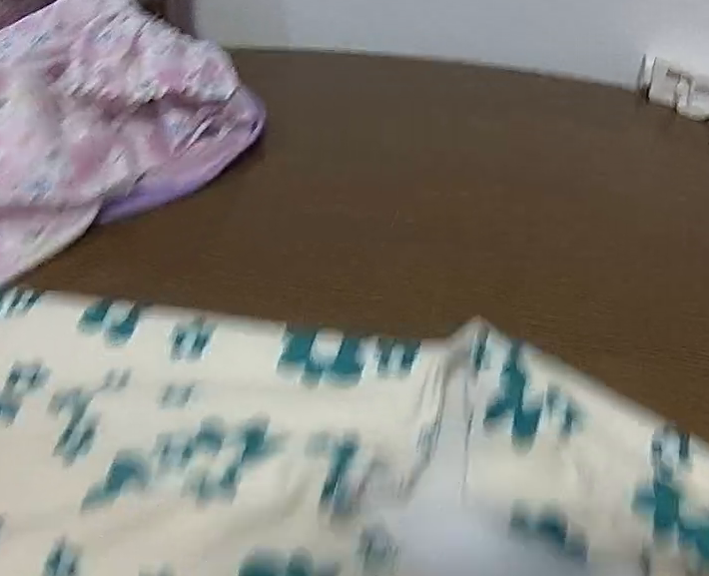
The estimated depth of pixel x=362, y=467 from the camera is 209 millimeters.
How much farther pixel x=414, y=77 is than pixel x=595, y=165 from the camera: 111 millimeters.
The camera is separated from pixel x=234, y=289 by 299 millimeters.
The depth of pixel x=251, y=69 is 536 millimeters.
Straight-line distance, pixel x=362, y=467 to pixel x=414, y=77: 365 millimeters.
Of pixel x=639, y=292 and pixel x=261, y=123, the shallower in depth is pixel x=639, y=292.
